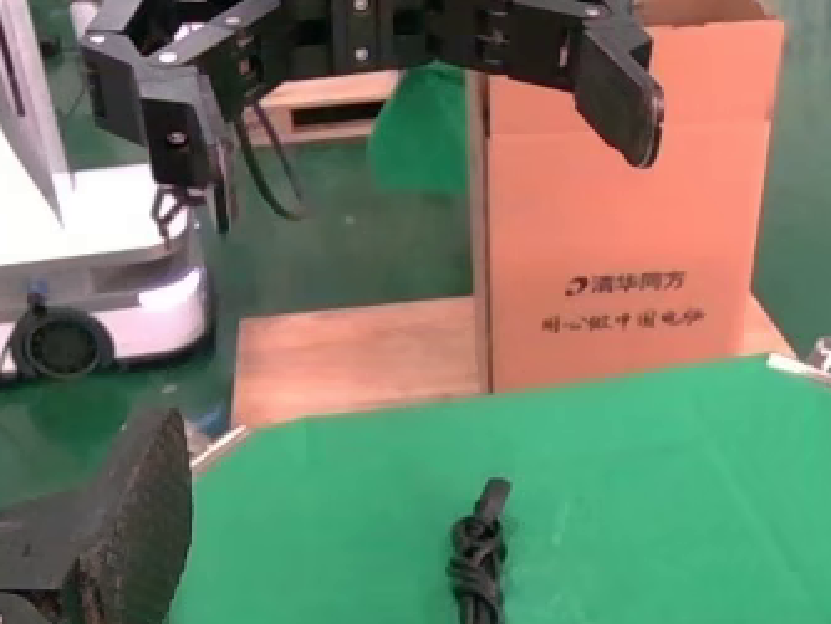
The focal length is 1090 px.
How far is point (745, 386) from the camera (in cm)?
100.0
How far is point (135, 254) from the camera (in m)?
2.198
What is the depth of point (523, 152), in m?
1.543
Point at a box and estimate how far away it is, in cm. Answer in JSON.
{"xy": [615, 247], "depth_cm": 164.9}
